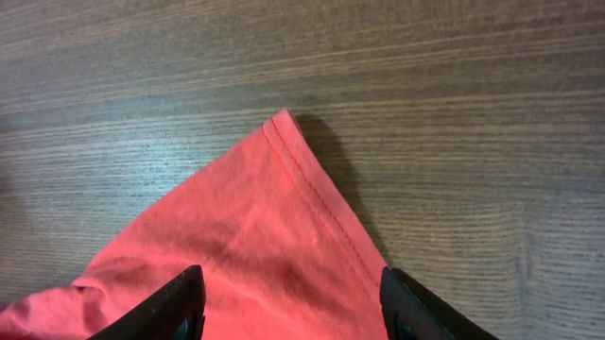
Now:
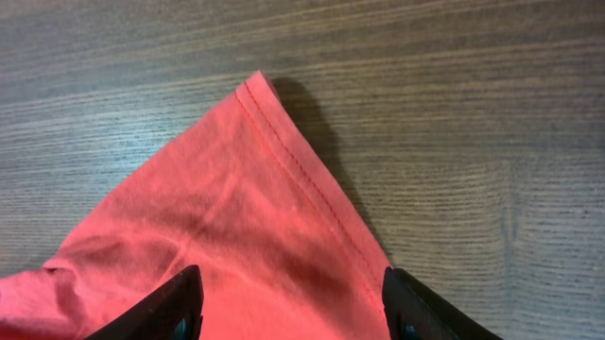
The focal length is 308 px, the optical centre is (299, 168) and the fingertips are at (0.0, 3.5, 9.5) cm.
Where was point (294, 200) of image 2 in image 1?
[315, 232]
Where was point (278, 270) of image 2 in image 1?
[297, 299]
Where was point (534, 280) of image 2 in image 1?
[549, 320]
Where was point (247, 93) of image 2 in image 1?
[274, 130]
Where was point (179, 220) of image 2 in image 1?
[204, 246]
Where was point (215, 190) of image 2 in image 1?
[239, 219]
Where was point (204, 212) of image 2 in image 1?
[229, 239]
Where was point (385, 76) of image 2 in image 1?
[403, 117]
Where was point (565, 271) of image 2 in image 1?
[581, 313]
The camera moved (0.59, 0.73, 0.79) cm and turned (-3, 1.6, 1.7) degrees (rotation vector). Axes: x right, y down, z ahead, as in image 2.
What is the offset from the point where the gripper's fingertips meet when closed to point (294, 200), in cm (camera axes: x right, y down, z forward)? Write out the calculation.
In image 1: (315, 232)
Lens distortion: small
Without the rotation = (315, 232) rotated by (3, -1.6, -1.7) degrees = (308, 215)
Shift in y = 215 - 200 = 15 px
Pixels from centre = 215 - 168 = 47 px
Depth = (focal length * move down - pixels from centre * move ahead) / shift = (308 * 0.73 - 47 * 0.79) / 15 = (224.84 - 37.13) / 15 = 187.71 / 15 = 12.5 cm
Right of the camera = (x - centre x) * depth / focal length = (294 - 299) * 12.5 / 308 = -0.2 cm
Down from the camera = (y - centre y) * depth / focal length = (200 - 168) * 12.5 / 308 = 1.3 cm
Offset = (right, down, depth) - fingertips = (-0.2, 1.3, 12.5) - (0.0, 3.5, 9.5) = (-0.2, -2.2, 3.0) cm
Is that point where the fingertips would close? no
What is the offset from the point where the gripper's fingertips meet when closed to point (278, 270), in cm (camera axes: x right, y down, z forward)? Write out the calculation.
In image 1: (297, 299)
Lens distortion: small
Without the rotation = (297, 299) rotated by (3, -1.6, -1.7) degrees = (292, 281)
Shift in x = 292 - 278 = 14 px
Pixels from centre = 292 - 299 = -7 px
Depth = (focal length * move right - pixels from centre * move ahead) / shift = (308 * 0.59 - (-7) * 0.79) / 14 = (181.72 - (-5.53)) / 14 = 187.25 / 14 = 13.4 cm
Right of the camera = (x - centre x) * depth / focal length = (278 - 299) * 13.4 / 308 = -0.9 cm
Down from the camera = (y - centre y) * depth / focal length = (270 - 168) * 13.4 / 308 = 4.4 cm
Offset = (right, down, depth) - fingertips = (-0.9, 4.4, 13.4) - (0.0, 3.5, 9.5) = (-0.9, 0.9, 3.9) cm
Is that point where the fingertips would close? no
